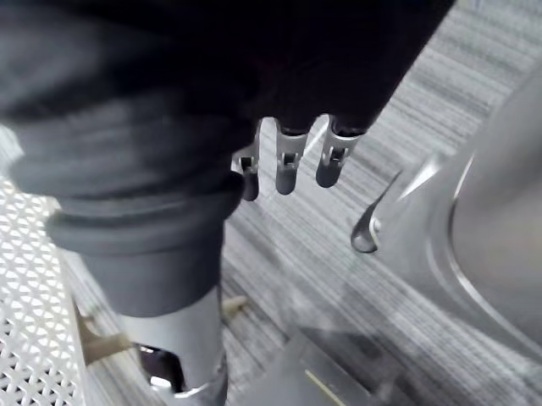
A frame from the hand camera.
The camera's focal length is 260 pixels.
The 3D distance between the point at x=41, y=288 and the point at x=284, y=96 comes to 327 millimeters.
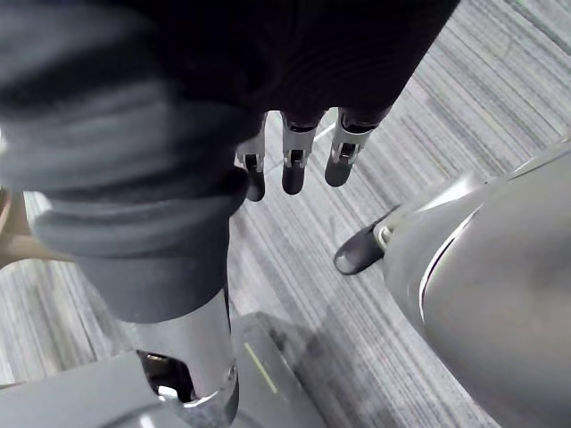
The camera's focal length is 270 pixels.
The 3D distance between the point at x=319, y=13 and the point at x=142, y=234 comes to 56 millimeters.
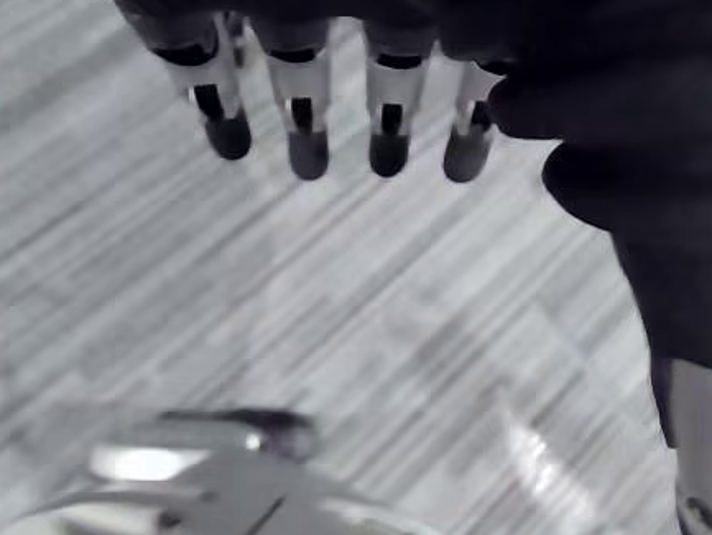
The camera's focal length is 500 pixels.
The 3D distance between the point at x=614, y=517 and the point at x=643, y=255 comes to 756 millimeters.
